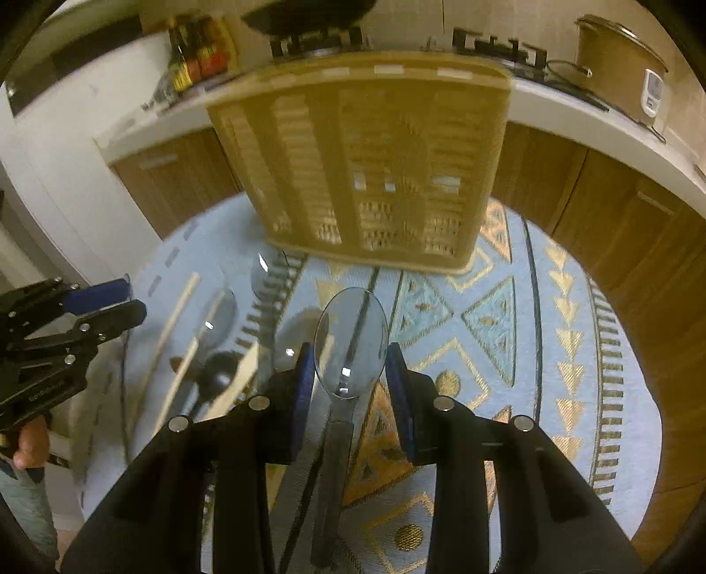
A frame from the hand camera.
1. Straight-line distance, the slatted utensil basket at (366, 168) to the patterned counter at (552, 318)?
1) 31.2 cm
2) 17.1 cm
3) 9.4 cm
2) 17.1 cm
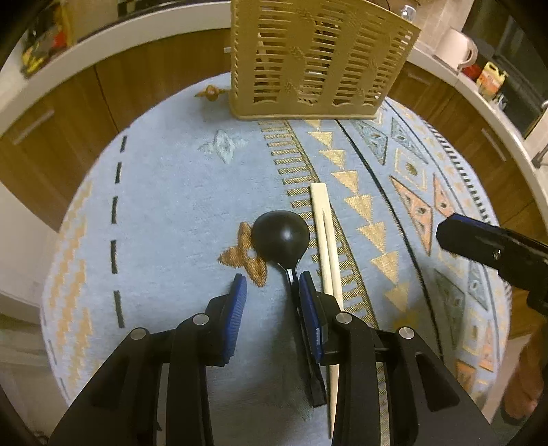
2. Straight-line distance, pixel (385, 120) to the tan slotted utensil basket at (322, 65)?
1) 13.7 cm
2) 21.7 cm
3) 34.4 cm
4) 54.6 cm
1) 13.7 cm
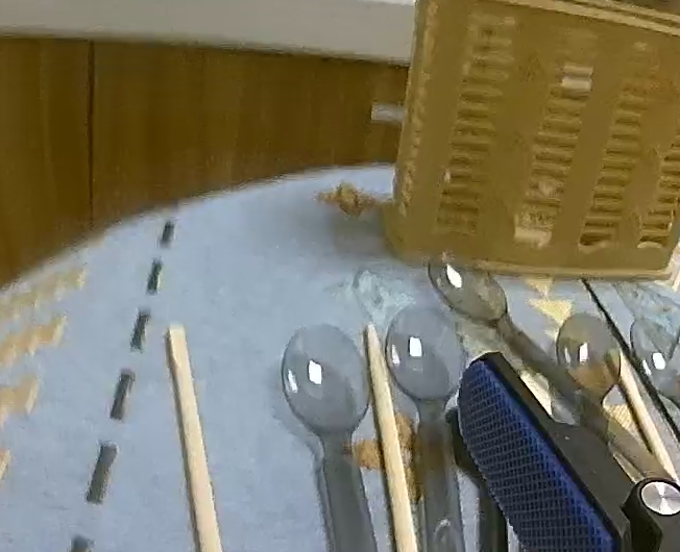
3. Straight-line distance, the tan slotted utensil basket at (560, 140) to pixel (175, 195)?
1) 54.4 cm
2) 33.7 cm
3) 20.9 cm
2) 33.7 cm
